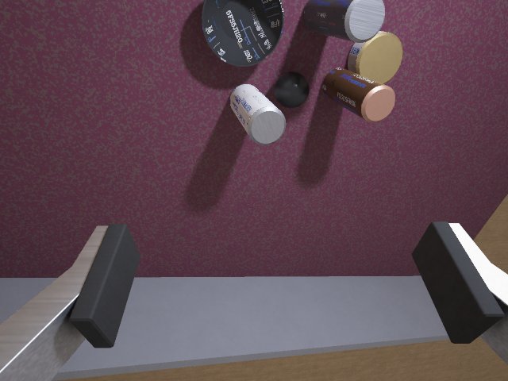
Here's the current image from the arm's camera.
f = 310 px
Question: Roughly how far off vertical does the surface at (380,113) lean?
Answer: 89 degrees

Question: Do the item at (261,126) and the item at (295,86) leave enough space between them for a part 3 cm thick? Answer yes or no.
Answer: no

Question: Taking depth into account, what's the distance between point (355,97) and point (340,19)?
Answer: 11 cm

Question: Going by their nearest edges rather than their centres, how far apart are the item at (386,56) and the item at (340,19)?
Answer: 5 cm

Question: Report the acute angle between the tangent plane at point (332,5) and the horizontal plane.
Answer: 90 degrees

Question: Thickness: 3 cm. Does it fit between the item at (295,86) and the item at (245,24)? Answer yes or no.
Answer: yes

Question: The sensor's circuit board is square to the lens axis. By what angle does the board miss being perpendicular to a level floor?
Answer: 55 degrees

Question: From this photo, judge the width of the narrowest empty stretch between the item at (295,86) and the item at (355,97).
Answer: 4 cm

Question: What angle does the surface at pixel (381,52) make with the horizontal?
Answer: 0 degrees

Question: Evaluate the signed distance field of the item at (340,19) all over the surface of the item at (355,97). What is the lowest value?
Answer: 6 cm

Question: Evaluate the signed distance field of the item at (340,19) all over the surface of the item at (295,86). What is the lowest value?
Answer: 6 cm

